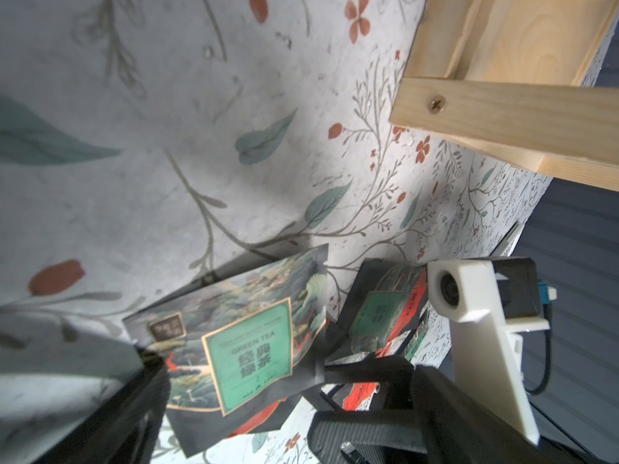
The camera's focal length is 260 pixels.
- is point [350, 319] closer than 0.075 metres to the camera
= no
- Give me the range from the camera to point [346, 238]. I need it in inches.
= 5.7
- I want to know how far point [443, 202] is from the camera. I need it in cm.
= 22.9
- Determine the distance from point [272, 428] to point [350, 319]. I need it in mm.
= 84
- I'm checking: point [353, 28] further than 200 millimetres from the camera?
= no
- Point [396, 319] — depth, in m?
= 0.243
